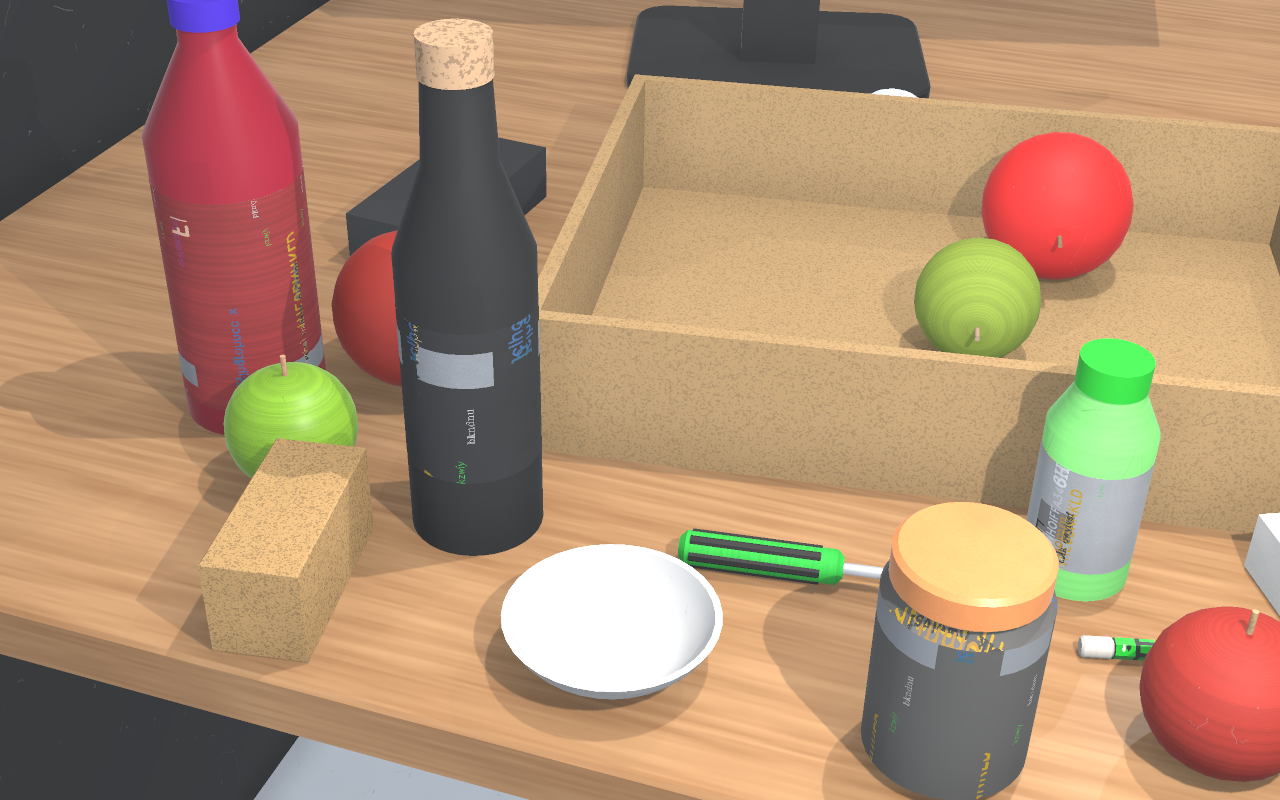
### Is the separation between the jar near <959, 650> and the camera under 31cm? Reply YES or NO.
NO

### Now find how far the box near <287, 550> is from the monitor near <781, 47>. No need to be exact.
67cm

### Okay, how far behind the bottle near <1097, 468> does the monitor near <781, 47> sit? No need to be exact.
52cm

### Between the jar near <959, 650> and the bottle near <1097, 468>, how far is it? No need to be exact.
14cm

### depth of point <1026, 449>
No need to be exact.
72cm

### Is the gap between the camera and the box near <287, 550> smaller than 150cm? Reply YES or NO.
YES

### From where the camera sits, does point <326, 271> lie nearer than point <654, 788>? Reply YES or NO.
NO

